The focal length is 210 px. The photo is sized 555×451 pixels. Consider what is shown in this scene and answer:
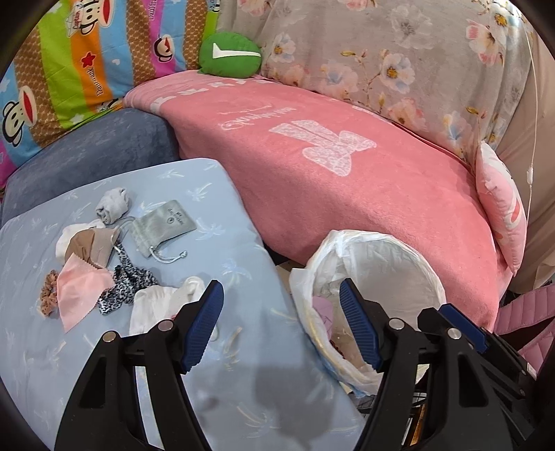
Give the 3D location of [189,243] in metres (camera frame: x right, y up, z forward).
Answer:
(-0.130, -0.023, 0.279)

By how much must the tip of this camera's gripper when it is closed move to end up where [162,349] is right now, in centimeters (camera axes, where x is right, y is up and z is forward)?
(-4.5, -1.1, -7.0)

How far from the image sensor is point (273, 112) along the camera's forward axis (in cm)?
56.4

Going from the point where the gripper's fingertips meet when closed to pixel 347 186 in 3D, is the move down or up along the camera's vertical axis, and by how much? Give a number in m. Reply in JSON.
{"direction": "up", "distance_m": 0.108}

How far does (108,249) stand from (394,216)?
0.457 meters

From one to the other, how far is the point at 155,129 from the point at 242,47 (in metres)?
0.725

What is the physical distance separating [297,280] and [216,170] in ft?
0.916

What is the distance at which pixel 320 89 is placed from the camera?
875 millimetres

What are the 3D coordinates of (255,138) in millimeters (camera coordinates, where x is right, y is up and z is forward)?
(-57, 189, 427)

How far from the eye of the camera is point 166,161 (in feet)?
2.196

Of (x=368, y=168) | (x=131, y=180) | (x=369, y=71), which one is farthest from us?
(x=369, y=71)

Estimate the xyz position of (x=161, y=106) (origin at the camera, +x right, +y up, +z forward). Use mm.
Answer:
(-410, 409, 556)

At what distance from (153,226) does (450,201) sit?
2.110 feet

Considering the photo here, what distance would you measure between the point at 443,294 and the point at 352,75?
2.976ft

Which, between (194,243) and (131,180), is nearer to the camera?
(194,243)

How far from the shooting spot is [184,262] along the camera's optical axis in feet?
0.846

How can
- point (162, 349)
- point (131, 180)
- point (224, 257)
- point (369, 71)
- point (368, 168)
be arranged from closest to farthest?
point (162, 349) → point (224, 257) → point (131, 180) → point (368, 168) → point (369, 71)

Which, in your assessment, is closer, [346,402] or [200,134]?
[346,402]

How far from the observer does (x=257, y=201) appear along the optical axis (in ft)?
1.601

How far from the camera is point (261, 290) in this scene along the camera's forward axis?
0.253m

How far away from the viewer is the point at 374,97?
0.751 m

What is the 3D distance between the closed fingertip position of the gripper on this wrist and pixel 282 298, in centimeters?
13.1

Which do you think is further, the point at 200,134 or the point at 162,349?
the point at 200,134

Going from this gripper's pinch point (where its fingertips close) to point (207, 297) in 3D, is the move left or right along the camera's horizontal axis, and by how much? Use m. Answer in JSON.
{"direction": "left", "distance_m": 0.038}

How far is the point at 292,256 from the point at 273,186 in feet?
0.550

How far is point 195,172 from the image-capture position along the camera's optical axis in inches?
15.23

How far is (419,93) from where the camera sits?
602 mm
